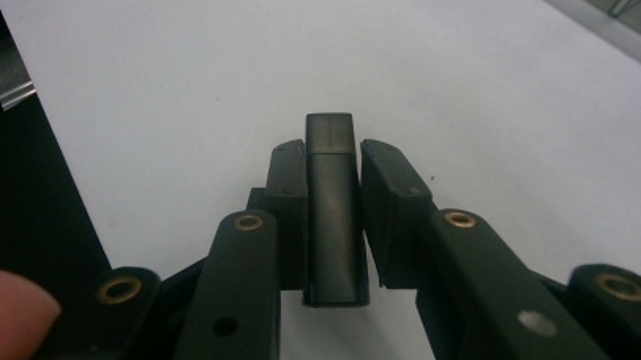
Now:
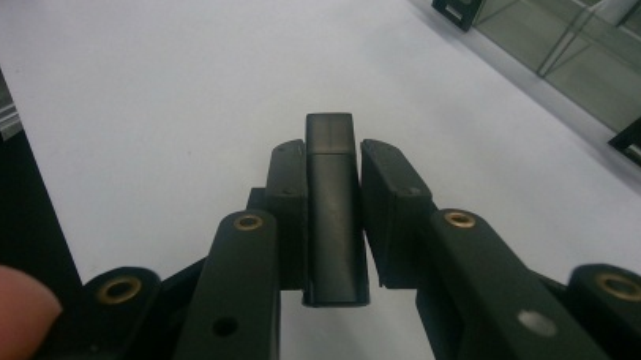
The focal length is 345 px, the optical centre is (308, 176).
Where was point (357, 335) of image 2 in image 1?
hidden
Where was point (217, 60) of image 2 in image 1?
[244, 4]
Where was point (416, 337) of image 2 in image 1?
hidden
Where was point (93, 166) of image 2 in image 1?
[109, 115]
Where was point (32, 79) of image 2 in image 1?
[38, 26]
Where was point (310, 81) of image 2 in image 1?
[350, 25]
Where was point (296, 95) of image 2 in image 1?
[335, 39]
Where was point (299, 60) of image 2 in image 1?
[336, 4]
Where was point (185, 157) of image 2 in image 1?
[213, 104]
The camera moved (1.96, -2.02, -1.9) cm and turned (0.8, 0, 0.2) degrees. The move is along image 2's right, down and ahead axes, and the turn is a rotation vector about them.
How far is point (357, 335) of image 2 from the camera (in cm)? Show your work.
Same point in image 1: hidden, so can't triangulate
Depth ≈ 13.3 cm
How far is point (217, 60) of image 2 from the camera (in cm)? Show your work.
Same point in image 1: (244, 4)
Lens distortion: small
Corrected for the turn = (244, 4) rotated by (-0.8, 0, -0.2) degrees = (244, 10)
Shift in y = 10 - 60 = -50 px
Pixels from centre = 10 - 176 = -166 px
Depth = (focal length × move down - pixels from centre × move ahead) / shift = (345 × (-2.02) - (-166) × (-1.9)) / (-50) = (-696.9 - 315.4) / (-50) = -1012.3 / (-50) = 20.2 cm
